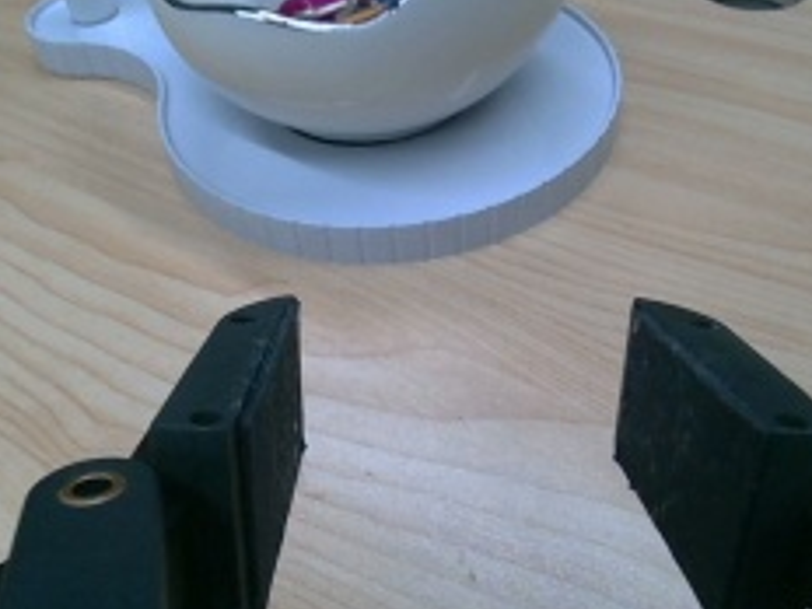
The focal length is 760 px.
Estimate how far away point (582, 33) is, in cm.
29.0
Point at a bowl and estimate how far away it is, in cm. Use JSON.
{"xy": [362, 33], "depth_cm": 19.5}
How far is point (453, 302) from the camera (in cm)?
22.5
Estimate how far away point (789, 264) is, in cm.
22.6
